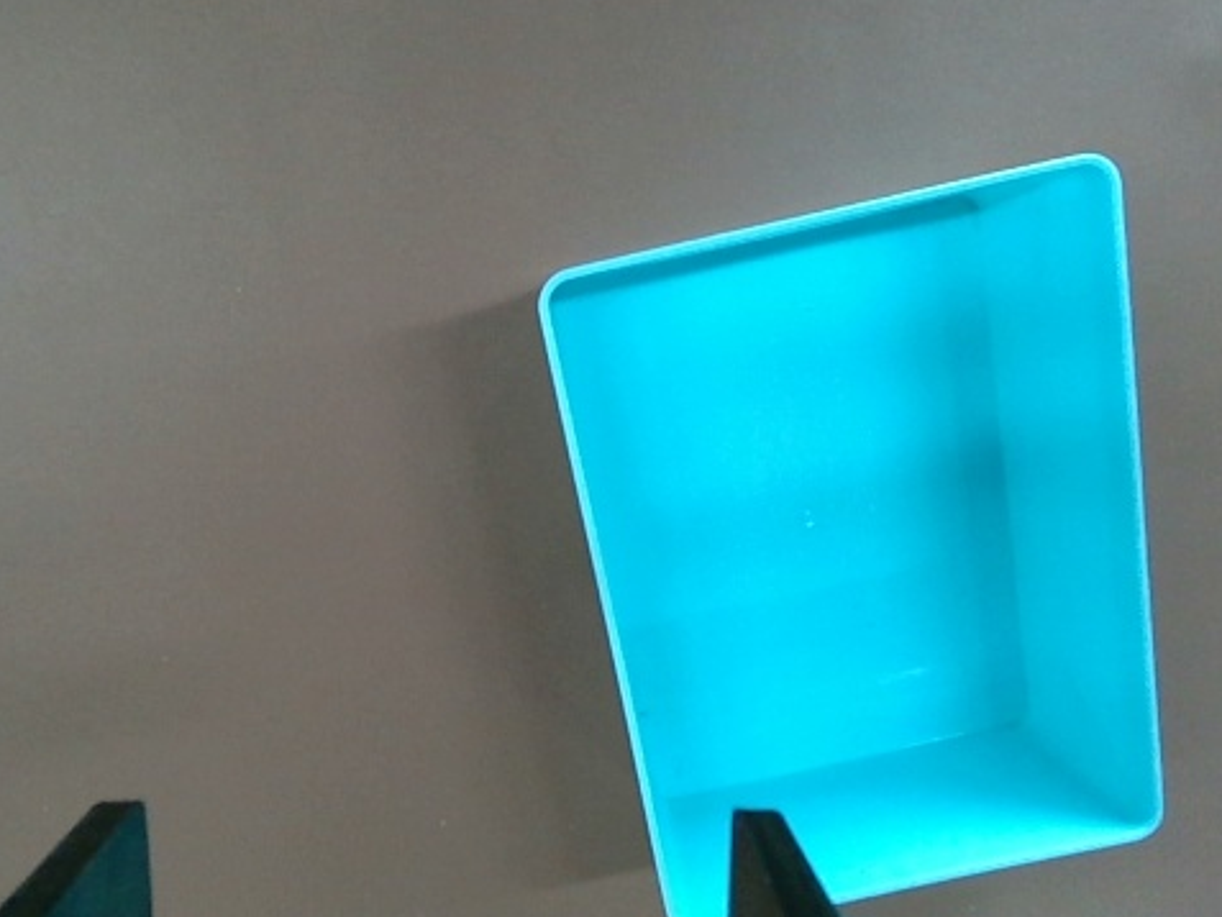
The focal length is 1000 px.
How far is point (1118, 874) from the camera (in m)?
0.586
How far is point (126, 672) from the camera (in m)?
0.537
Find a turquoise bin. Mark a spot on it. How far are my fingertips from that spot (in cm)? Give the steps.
Where the fingertips would meet: pixel (448, 831), depth ≈ 16.4 cm
Turquoise bin: pixel (851, 426), depth ≈ 51.9 cm
Forward = object depth - fingertip depth = 51.9 - 16.4 = 35.5 cm
Right of the fingertips ≈ 18.8 cm
Down from the fingertips ≈ -8.3 cm
Total distance = √(forward² + right² + down²) = √(35.5² + 18.8² + (-8.3)²) = 41.0 cm
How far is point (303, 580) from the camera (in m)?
0.528
